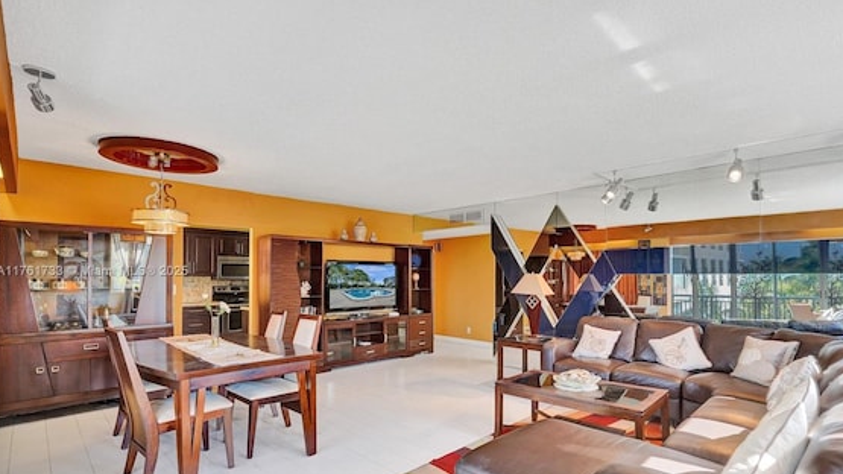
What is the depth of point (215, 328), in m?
3.85
